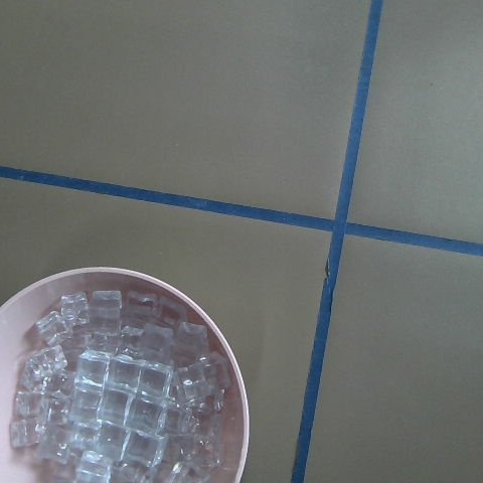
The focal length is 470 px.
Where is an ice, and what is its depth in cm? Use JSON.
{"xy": [24, 435], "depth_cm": 35.3}
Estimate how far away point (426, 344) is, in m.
0.39
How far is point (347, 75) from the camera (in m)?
0.41
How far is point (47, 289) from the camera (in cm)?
32.8
